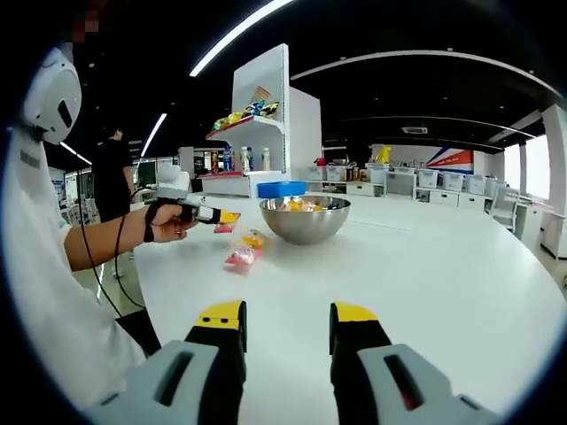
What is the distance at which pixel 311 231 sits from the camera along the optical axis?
340mm

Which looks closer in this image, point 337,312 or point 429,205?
point 337,312

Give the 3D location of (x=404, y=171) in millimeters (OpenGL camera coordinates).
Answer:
(1408, 528, -2000)

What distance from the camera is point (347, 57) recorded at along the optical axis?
188.4 cm

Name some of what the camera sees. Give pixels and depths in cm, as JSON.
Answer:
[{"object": "bowl", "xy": [306, 219], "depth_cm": 32.3}]

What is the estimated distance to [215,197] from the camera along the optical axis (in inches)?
50.76

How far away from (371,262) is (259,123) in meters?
1.149

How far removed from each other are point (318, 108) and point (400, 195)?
2.591 metres

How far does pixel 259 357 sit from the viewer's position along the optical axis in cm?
13.3

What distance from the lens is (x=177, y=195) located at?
313 mm

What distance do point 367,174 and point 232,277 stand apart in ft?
8.454

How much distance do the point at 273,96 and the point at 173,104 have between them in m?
3.473

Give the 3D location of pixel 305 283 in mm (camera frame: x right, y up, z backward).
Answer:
(19, -103, -259)

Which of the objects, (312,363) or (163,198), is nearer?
(312,363)

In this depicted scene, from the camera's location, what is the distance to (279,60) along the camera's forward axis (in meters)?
1.168

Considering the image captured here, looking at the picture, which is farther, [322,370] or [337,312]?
[322,370]

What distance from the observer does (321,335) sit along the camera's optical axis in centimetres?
16.1

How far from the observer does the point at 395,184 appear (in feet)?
6.921
